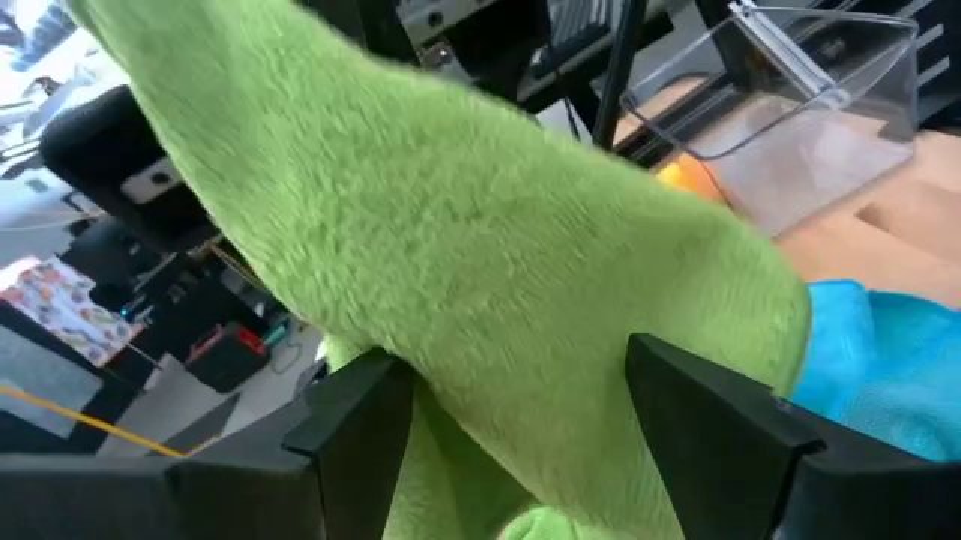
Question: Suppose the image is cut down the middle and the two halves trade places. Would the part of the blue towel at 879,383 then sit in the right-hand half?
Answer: no

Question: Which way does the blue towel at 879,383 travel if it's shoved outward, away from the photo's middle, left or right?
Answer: right

